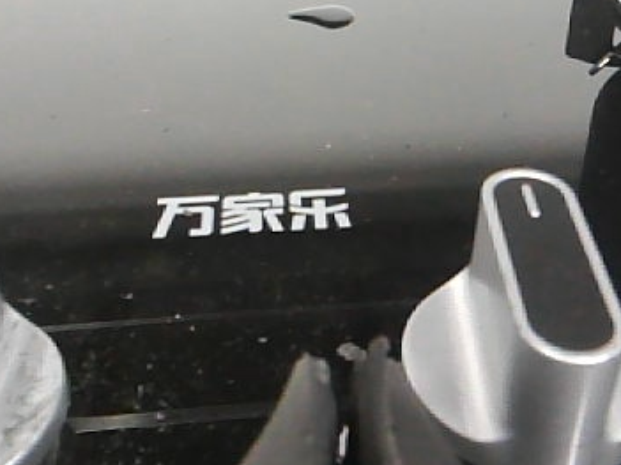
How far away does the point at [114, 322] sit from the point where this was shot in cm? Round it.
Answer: 19 centimetres
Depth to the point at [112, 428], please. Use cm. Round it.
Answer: 16 centimetres
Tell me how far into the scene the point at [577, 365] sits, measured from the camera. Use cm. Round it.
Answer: 12 centimetres
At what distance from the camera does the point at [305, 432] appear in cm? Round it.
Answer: 9 centimetres
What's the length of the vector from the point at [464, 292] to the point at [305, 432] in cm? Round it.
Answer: 7 centimetres
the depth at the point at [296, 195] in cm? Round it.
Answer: 22 centimetres
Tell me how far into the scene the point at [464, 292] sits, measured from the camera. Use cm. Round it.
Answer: 15 centimetres
